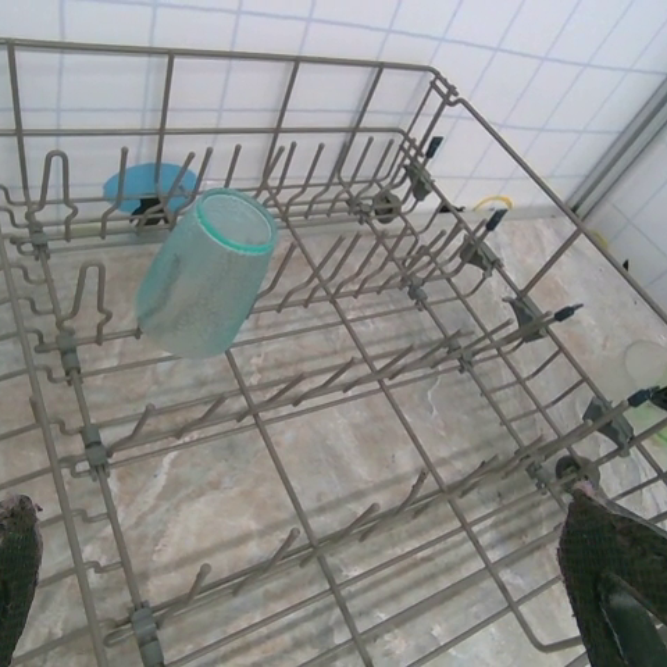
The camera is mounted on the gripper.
(1) Where would the dimpled teal cup land, top or bottom, once the image is given a quarter-turn counterclockwise? Return JSON.
Solution: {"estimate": "bottom"}
(2) Does hugging the left side of the frame give more or less clearance from the rack at x=15, y=378 than hugging the right side? Return JSON.
Solution: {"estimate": "less"}
(3) Suppose someone nudged the dimpled teal cup closer to the gripper. In the camera's view, would it shift left or right? Return JSON.
Solution: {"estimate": "right"}
(4) When the rack at x=15, y=378 is dragged toward the photo's centre, which side of it leads, right or left? Return JSON.
Solution: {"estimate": "right"}
